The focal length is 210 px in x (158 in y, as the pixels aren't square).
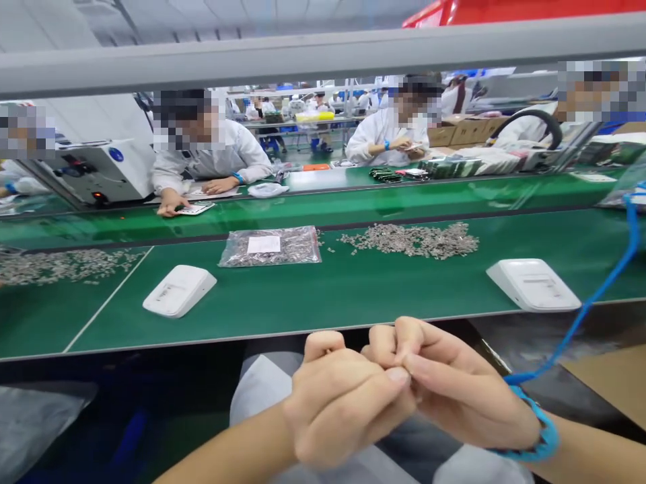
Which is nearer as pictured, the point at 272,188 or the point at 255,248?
the point at 255,248

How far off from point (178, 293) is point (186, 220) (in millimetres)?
612

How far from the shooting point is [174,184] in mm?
890

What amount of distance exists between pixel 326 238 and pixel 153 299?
0.44m

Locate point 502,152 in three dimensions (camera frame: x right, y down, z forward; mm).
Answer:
(816, -541, 1023)

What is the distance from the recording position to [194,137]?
82.7 cm

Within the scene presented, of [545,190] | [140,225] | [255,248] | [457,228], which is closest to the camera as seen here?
[255,248]

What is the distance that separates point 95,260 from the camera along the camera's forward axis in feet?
1.79

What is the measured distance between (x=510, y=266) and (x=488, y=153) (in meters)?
0.94

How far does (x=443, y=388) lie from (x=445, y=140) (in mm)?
3620

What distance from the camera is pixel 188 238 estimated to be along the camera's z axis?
1235 millimetres

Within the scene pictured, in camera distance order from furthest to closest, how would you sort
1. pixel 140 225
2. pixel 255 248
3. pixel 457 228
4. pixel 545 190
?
pixel 545 190 → pixel 140 225 → pixel 457 228 → pixel 255 248

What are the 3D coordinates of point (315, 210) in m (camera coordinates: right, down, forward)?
(-0.055, -0.273, 1.399)

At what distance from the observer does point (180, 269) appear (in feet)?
1.46

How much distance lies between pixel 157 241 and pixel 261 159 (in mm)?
813

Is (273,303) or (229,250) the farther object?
(273,303)

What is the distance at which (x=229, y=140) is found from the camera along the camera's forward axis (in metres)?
0.93

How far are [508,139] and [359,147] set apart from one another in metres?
0.82

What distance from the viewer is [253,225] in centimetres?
152.9

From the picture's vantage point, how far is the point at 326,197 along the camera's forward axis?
4.273 feet

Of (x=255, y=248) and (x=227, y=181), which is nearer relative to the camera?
(x=255, y=248)

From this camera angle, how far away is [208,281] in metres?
0.45

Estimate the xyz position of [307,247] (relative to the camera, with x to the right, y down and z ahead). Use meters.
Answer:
(-0.042, 0.017, 0.547)
